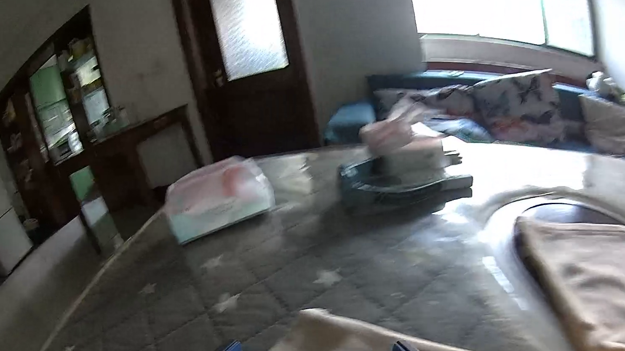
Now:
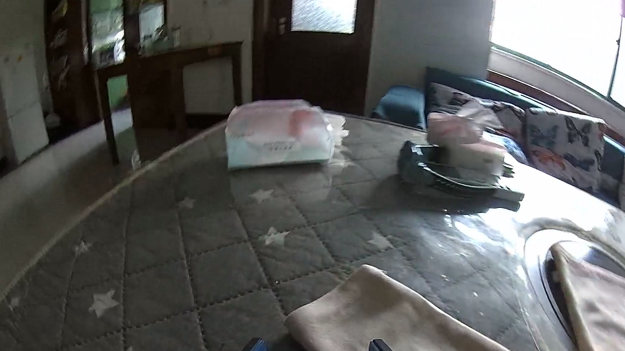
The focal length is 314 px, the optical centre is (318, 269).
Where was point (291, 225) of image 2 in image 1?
[242, 286]
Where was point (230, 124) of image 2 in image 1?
[169, 203]
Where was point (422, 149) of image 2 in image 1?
[358, 167]
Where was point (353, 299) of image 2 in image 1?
[299, 347]
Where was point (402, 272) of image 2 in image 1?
[352, 303]
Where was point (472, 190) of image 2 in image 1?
[417, 192]
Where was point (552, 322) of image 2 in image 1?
[529, 302]
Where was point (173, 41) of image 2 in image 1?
[122, 122]
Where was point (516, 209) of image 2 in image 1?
[470, 195]
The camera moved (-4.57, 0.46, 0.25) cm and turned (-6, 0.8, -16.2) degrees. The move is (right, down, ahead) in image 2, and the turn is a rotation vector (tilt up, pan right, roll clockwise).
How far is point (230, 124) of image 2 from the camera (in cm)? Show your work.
Match in image 1: (169, 203)
Lens distortion: too large to triangulate
Depth by eye ≈ 30.8 cm
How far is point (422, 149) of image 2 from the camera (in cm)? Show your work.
Match in image 1: (358, 167)
Lens distortion: too large to triangulate
Depth by eye ≈ 35.7 cm
